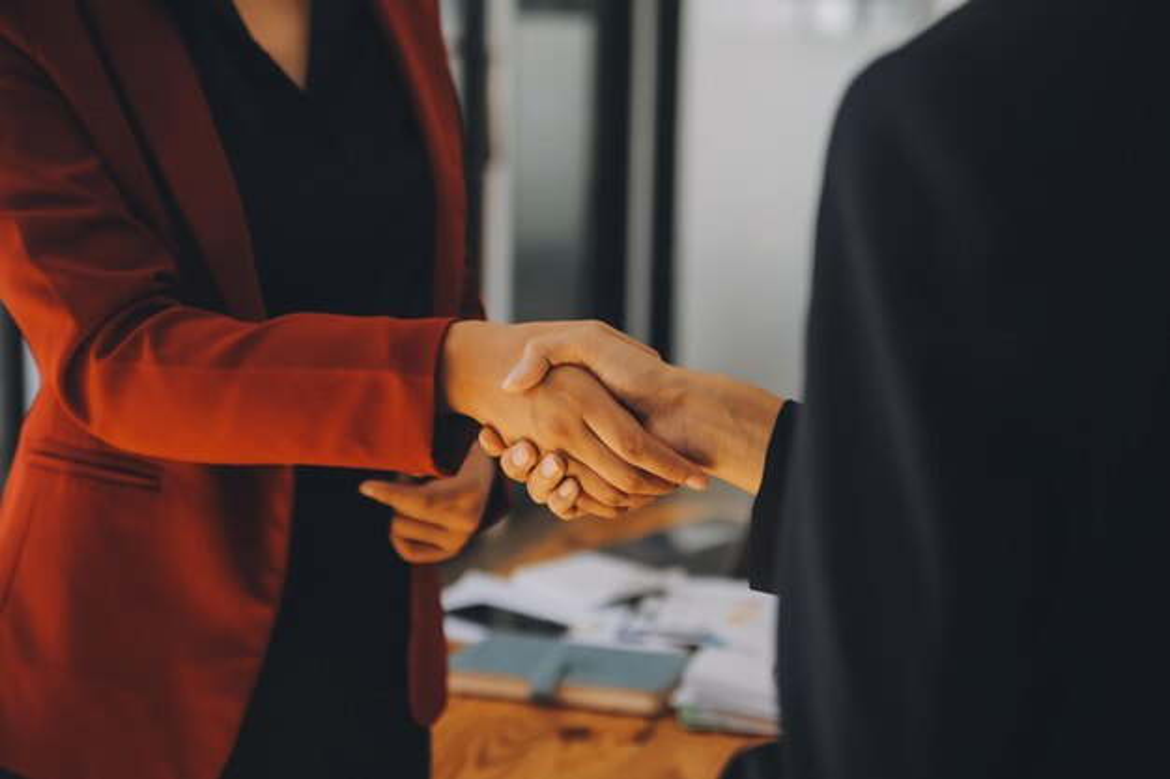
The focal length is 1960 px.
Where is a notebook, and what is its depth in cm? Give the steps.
Location: (567, 673)
Opposite edges: (451, 665), (677, 682)
Apparent size = √((677 − 451)² + (682 − 665)²) = 227 px
Actual size ≈ 19.0 cm
Depth = focal length × actual size / apparent size = 1960 × 19.0 / 227 = 164.1 cm
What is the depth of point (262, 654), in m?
1.206
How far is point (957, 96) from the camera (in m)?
0.829
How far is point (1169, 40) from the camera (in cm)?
82.4
